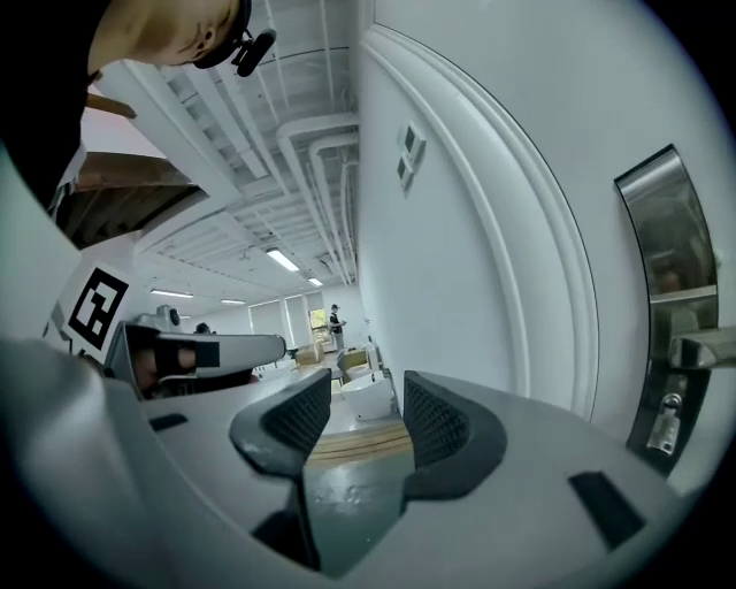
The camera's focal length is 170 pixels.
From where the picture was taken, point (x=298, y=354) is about 4292 mm away.
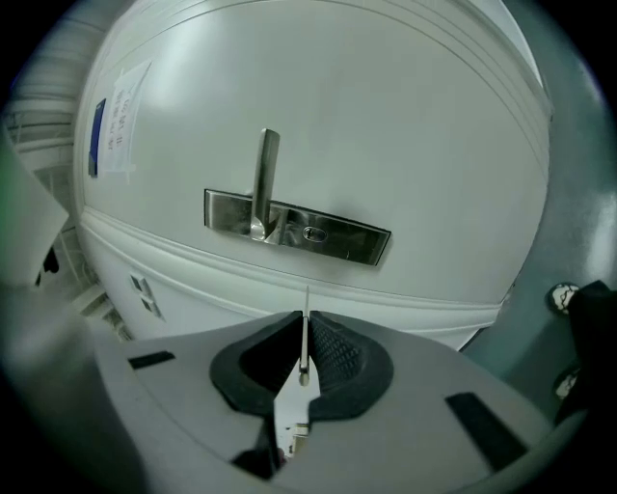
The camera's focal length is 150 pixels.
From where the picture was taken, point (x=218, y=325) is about 353 mm away.
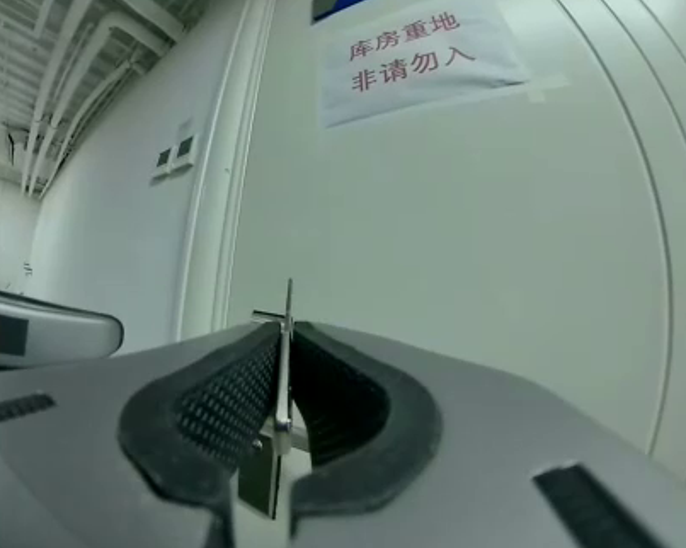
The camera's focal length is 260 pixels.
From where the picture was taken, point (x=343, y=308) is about 325 mm away.
